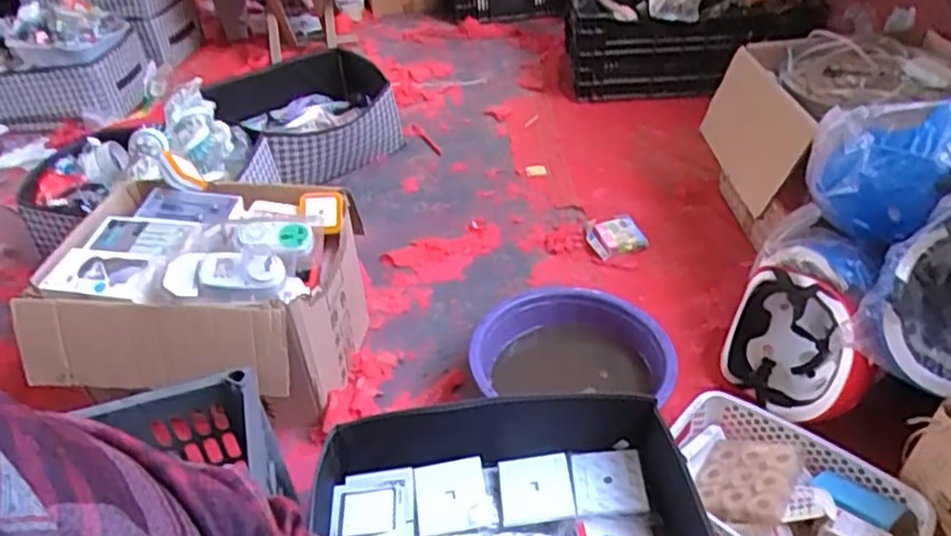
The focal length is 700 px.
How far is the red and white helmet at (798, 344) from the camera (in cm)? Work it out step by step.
Opposite edges: (733, 319), (873, 379)
True size: about 21.9 cm
Size in pixels = sqrt((873 - 733)^2 + (379 - 319)^2) = 152 px
Distance from the camera = focal length * true size / size in pixels = 700 * 21.9 / 152 = 100.9 cm
